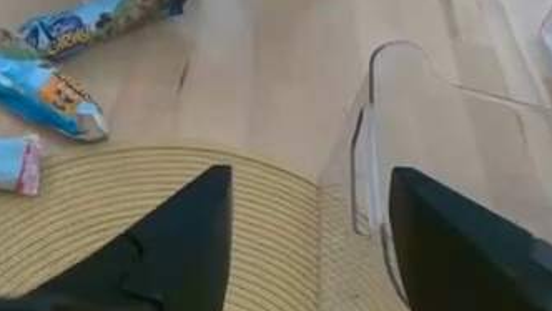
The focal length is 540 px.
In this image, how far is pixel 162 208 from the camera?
0.084 m

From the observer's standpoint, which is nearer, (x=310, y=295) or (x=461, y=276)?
(x=461, y=276)

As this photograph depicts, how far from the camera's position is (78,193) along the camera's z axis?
12.39 inches

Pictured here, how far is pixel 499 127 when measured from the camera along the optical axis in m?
0.456

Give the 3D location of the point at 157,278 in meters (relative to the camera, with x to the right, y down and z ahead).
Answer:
(-0.014, 0.014, 0.063)

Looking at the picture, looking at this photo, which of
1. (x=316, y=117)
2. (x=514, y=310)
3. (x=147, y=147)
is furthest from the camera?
(x=316, y=117)

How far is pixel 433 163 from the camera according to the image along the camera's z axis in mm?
410

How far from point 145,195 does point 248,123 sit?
0.309 feet

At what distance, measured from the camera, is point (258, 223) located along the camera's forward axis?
0.338 metres

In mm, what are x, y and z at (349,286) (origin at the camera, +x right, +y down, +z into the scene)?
(44, 78, 331)

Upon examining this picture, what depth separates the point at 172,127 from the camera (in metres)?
0.362

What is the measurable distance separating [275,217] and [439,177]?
0.138m

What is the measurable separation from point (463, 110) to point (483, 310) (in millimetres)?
405

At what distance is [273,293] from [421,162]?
0.162m

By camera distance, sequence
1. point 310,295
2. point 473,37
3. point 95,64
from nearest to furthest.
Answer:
point 310,295, point 95,64, point 473,37

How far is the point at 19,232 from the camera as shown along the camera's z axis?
0.292 metres

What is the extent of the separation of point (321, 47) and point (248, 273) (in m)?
0.217

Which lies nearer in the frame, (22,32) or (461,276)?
(461,276)

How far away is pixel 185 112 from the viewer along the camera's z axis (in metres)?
0.372

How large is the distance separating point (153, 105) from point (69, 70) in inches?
2.52

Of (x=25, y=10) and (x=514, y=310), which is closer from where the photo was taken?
(x=514, y=310)

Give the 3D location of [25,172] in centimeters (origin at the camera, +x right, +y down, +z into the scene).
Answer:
(-14.1, 0.9, 30.0)

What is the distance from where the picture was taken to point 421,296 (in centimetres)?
9.4
